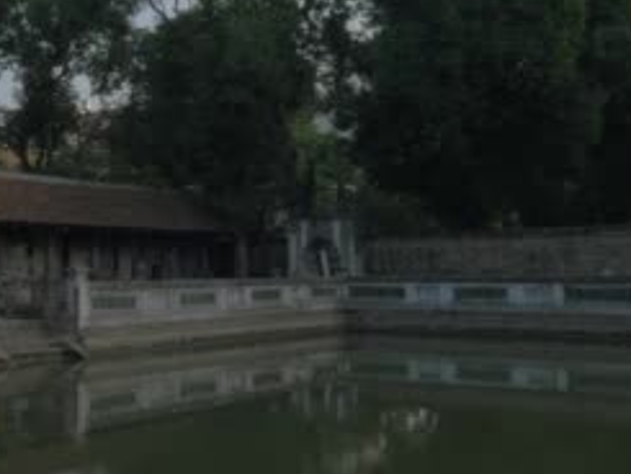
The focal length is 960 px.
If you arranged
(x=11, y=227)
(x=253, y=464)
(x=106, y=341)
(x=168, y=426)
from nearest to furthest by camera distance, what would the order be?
(x=253, y=464), (x=168, y=426), (x=106, y=341), (x=11, y=227)

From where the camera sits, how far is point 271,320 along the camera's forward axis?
768 inches

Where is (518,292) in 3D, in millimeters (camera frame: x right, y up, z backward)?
(3953, -1067, -19464)

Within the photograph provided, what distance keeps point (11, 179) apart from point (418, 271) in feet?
33.7

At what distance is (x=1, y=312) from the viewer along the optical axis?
1652 centimetres

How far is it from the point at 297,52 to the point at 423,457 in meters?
16.7

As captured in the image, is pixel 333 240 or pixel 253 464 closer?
pixel 253 464

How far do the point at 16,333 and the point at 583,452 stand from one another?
9344mm

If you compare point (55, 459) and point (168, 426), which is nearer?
point (55, 459)

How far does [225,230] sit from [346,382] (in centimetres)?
1166

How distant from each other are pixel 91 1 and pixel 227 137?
5.43 metres

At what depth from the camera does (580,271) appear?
22.7m

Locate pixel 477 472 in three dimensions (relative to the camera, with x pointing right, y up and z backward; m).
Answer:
(1.22, -1.79, -7.61)

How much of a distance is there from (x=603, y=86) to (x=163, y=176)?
1125 cm

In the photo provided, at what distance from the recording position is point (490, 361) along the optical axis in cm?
1614

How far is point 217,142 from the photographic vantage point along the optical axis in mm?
23254

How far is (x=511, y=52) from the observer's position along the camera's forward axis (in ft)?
66.6

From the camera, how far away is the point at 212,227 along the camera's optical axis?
2402 centimetres

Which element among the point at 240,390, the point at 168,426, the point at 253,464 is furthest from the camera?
the point at 240,390

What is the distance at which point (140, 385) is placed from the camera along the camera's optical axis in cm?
1267

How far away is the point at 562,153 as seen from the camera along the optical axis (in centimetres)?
2189

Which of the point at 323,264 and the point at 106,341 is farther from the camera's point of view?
the point at 323,264

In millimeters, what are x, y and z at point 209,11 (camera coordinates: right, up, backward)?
(-2561, 5456, -22783)
